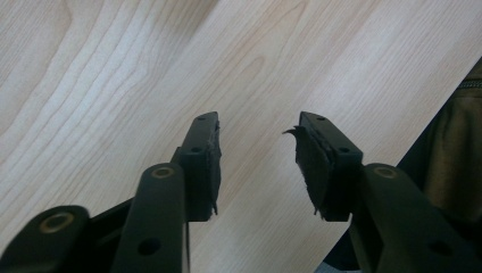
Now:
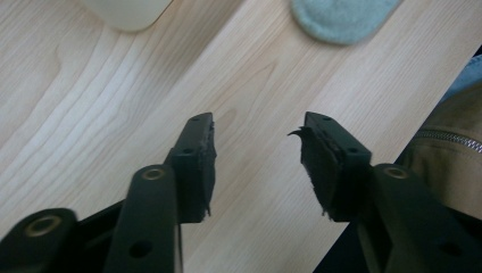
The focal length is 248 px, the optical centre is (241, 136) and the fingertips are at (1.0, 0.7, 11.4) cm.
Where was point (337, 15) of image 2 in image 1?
out of view
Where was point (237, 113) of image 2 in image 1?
[265, 59]
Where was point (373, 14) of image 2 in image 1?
out of view
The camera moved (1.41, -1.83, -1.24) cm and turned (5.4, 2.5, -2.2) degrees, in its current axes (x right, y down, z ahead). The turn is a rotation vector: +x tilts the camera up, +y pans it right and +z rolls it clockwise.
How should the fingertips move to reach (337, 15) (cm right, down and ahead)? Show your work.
Same point in image 1: out of view, so can't triangulate
Depth by eye ≈ 18.5 cm
Right of the camera ≈ 7.3 cm
Down from the camera ≈ -9.2 cm
From the fingertips = (right, down, depth) - fingertips = (7.3, -9.2, 18.5) - (1.0, 0.7, 11.4) = (6.3, -9.9, 7.1) cm
Would the fingertips close on that exact spot? no
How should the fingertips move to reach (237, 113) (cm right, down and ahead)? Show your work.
Same point in image 1: (265, 59)
Lens distortion: small
Without the rotation = (265, 59) rotated by (-5.4, -2.5, 2.2) degrees = (256, 85)
Parallax in y = 85 - 113 = -28 px
Pixels from centre = 85 - 136 = -51 px
Depth = (focal length × move down - pixels from centre × move ahead) / parallax = (248 × (-1.83) - (-51) × (-1.24)) / (-28) = (-453.84 - 63.24) / (-28) = -517.08 / (-28) = 18.5 cm
Right of the camera = (x - centre x) × depth / focal length = (237 - 241) × 18.5 / 248 = -0.3 cm
Down from the camera = (y - centre y) × depth / focal length = (113 - 136) × 18.5 / 248 = -1.7 cm
From the fingertips = (right, down, depth) - fingertips = (-0.3, -1.7, 18.5) - (1.0, 0.7, 11.4) = (-1.3, -2.4, 7.1) cm
Would the fingertips close on that exact spot? no
